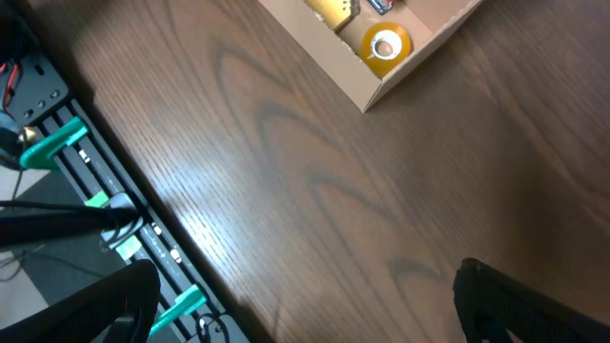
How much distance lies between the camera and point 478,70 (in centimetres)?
36.7

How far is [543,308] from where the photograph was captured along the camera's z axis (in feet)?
0.212

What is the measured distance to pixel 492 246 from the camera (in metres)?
0.350

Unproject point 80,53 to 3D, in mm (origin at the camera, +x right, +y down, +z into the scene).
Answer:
(-275, -144, 380)

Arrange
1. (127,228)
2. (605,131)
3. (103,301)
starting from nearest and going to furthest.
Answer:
(103,301) → (127,228) → (605,131)

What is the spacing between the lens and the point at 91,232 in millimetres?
286

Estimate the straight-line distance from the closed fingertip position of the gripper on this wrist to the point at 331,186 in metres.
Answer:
0.268

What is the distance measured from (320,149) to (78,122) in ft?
0.905

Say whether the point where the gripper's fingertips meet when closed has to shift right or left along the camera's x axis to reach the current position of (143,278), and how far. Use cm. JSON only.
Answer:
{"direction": "left", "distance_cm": 4.5}

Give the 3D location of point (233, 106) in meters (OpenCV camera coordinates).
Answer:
(-0.081, -0.076, 0.370)

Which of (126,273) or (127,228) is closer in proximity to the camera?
(126,273)

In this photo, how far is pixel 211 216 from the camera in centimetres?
36.0

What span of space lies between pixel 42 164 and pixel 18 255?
113 millimetres

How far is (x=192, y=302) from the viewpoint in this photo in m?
0.325

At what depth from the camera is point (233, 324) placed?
0.328 metres

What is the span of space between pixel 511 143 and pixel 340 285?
0.258 m

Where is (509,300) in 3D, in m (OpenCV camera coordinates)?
(0.047, 0.030, 0.070)

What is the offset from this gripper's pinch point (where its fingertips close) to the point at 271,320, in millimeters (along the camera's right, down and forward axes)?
(-35, 135, 254)

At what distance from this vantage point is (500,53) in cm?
36.8

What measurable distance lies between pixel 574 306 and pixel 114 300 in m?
0.456

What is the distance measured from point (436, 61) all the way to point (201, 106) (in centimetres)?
28.6

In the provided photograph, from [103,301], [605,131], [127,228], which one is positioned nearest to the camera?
[103,301]

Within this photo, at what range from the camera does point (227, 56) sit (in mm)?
375

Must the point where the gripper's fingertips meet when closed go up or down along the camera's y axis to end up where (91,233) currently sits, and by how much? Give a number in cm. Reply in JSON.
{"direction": "down", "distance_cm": 2.5}

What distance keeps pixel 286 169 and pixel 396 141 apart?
5.21 inches

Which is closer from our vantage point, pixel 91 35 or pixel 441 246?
pixel 441 246

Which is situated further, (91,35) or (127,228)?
(91,35)
